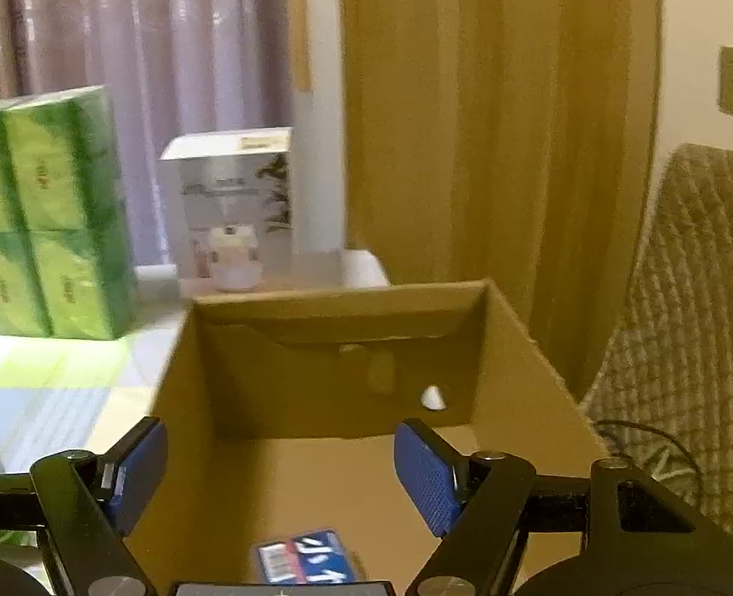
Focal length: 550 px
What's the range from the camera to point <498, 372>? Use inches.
The camera is 14.8 in from point <498, 372>.
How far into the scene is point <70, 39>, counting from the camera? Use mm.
I'd say 1237 mm.
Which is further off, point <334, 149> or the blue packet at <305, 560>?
Farther: point <334, 149>
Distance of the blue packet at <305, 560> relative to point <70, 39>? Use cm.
Looks like 147.2 cm.
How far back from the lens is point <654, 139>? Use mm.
It's about 785 mm away.
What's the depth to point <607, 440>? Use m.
Depth: 0.803 m.
